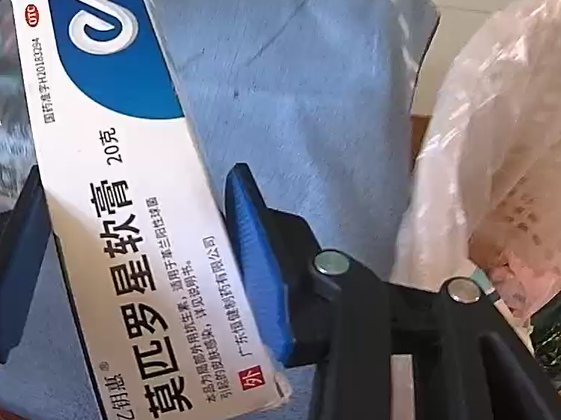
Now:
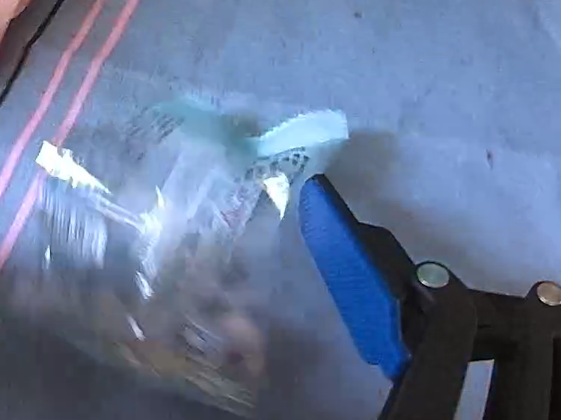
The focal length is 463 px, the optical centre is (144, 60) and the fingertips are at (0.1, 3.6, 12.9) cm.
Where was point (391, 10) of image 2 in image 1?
[183, 11]
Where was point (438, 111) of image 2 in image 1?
[201, 67]
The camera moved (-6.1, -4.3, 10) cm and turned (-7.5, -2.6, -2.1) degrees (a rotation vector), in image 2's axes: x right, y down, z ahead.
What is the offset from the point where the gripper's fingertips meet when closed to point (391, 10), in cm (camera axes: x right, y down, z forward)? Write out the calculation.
Same point in image 1: (183, 11)
Lens distortion: too large to triangulate
Depth ≈ 16.3 cm
Right of the camera ≈ 9.8 cm
Down from the camera ≈ -2.0 cm
From the fingertips = (right, down, depth) - fingertips = (9.8, -2.0, 16.3) - (0.1, 3.6, 12.9) = (9.7, -5.6, 3.4) cm
Between the fingers? no
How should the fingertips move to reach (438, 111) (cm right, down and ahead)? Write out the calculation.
Same point in image 1: (201, 67)
Lens distortion: too large to triangulate
Depth ≈ 13.6 cm
Right of the camera ≈ 10.2 cm
Down from the camera ≈ 1.8 cm
From the fingertips = (right, down, depth) - fingertips = (10.2, 1.8, 13.6) - (0.1, 3.6, 12.9) = (10.1, -1.8, 0.7) cm
Between the fingers? no
